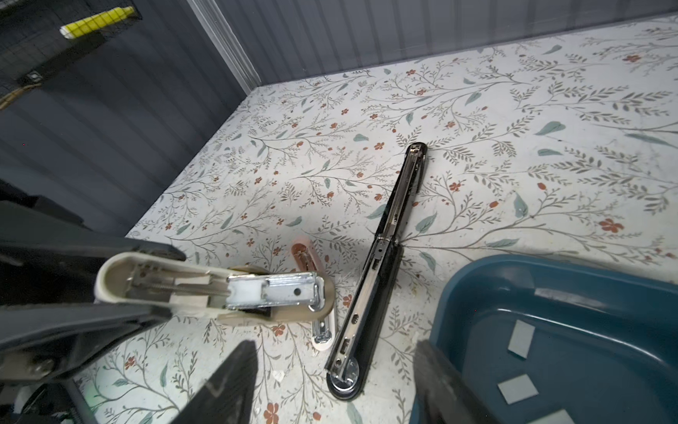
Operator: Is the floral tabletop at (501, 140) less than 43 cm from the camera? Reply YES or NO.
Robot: YES.
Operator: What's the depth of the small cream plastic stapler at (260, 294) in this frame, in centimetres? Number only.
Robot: 14.5
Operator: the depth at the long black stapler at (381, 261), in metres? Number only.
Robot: 0.272
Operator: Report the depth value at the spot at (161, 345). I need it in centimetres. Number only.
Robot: 35.5
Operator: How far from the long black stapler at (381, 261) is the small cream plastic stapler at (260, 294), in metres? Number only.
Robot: 0.155
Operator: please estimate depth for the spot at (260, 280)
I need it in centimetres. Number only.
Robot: 14.8
